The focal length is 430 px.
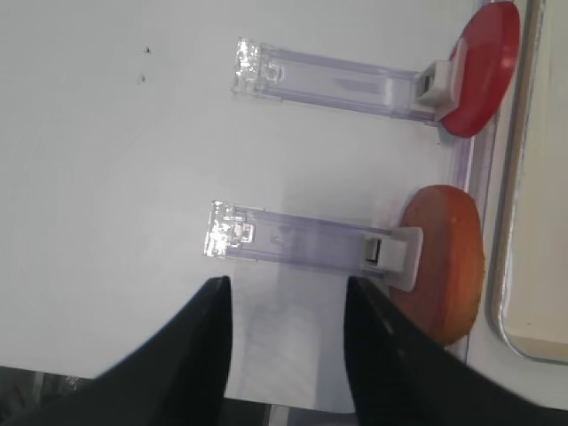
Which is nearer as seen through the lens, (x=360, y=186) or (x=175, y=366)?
(x=175, y=366)

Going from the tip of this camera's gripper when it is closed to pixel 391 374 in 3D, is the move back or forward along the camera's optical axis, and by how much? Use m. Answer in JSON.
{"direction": "back", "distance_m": 0.046}

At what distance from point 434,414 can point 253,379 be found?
10.14 inches

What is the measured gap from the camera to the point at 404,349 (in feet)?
0.265

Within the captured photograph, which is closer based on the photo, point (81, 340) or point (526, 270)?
point (81, 340)

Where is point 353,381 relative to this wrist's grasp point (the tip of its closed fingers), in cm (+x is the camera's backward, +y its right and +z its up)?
(1.6, 1.6, -1.7)

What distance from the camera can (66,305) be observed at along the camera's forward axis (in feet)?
0.952

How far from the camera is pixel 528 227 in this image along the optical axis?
31.2 centimetres

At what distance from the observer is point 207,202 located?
300 mm

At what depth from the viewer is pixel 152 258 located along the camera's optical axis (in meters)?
0.296

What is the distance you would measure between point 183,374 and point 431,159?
10.83 inches

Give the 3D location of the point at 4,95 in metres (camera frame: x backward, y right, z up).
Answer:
(-0.298, -0.190, 0.067)

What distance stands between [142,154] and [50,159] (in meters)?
0.061

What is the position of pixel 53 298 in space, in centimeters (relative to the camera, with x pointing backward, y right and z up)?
(-29.0, -15.3, -7.0)

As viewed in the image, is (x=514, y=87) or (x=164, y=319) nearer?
(x=164, y=319)

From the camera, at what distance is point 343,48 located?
12.31 inches

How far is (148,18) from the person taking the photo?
306 mm

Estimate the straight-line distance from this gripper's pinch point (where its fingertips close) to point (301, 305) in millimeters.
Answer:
186

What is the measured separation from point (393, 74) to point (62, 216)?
250 millimetres

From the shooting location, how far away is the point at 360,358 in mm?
100

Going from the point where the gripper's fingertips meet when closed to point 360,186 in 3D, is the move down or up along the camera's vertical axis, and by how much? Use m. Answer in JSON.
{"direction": "up", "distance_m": 0.033}

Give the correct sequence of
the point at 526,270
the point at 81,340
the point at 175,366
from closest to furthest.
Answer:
the point at 175,366 < the point at 81,340 < the point at 526,270

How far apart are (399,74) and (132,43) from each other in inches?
7.46

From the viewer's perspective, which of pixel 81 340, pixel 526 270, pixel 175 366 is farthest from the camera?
pixel 526 270

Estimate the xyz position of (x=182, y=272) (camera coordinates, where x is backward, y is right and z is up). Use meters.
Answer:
(-0.296, -0.070, -0.053)

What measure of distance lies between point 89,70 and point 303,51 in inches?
5.86

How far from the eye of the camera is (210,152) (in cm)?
30.3
